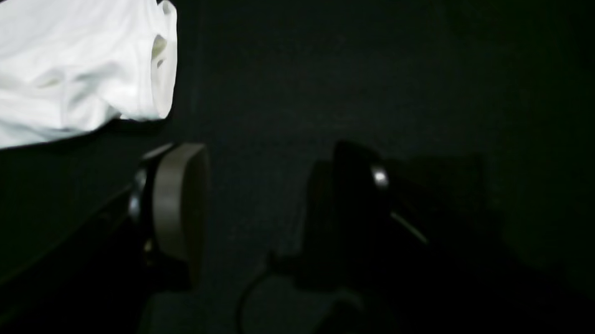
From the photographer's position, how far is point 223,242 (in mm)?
245

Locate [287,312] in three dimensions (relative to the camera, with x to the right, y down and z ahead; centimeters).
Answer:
(-0.7, 9.5, 22.4)

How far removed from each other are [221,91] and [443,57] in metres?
0.177

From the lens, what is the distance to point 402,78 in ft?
0.879

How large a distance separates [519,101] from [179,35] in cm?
28.1

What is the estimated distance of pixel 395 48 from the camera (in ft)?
0.906

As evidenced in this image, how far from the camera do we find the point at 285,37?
0.960 ft

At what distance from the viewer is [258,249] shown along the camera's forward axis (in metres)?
0.240

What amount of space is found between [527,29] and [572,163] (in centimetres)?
10.7

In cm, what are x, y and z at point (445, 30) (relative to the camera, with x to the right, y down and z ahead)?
(11.4, -10.7, 27.6)

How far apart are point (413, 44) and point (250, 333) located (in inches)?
9.63

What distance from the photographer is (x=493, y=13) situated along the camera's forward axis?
0.907 feet

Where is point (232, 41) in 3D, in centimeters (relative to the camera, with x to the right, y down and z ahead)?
(-5.8, -11.2, 29.8)

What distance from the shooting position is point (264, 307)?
22.7 cm

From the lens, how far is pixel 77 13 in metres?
0.317

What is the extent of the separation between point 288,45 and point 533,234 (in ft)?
0.726

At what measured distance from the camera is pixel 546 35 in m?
0.266

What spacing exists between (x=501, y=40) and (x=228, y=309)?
280 millimetres
